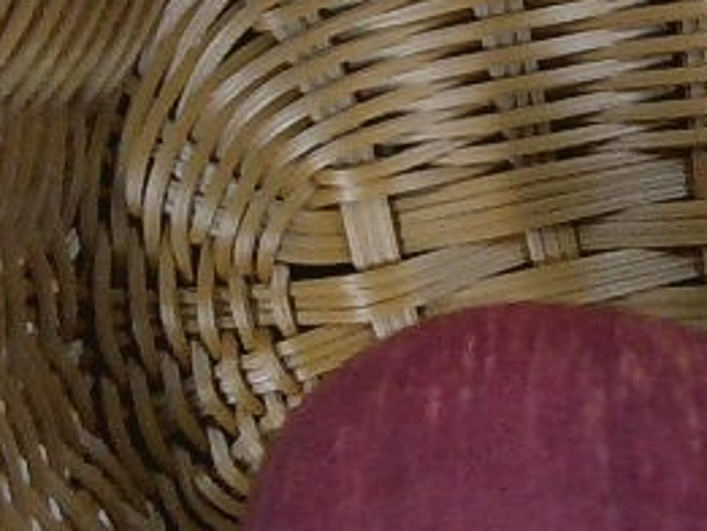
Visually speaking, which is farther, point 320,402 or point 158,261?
point 158,261

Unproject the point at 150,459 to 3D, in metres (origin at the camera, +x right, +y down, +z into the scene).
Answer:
(-0.036, 0.034, 0.235)

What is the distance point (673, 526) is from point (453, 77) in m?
0.105

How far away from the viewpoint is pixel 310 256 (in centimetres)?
22.4

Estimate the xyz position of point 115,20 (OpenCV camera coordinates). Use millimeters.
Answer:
(-38, -39, 202)

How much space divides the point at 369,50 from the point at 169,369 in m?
0.067

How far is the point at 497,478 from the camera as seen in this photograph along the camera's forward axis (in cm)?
13.7

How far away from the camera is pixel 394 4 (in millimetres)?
212

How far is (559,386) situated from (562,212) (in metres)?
0.080

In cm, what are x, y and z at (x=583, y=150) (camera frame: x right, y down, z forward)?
(4.1, -2.0, 22.0)

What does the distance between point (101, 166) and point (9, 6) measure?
4.6 centimetres

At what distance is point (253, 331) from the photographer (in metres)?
0.227

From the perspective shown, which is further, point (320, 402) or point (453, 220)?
point (453, 220)

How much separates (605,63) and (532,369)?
0.084 metres

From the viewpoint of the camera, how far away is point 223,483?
0.235 m

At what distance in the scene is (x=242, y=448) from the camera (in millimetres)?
233

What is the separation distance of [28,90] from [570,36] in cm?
8.9

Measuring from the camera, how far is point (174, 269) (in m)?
0.227

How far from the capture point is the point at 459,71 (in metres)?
0.214

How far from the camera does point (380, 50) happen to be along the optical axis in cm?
21.3
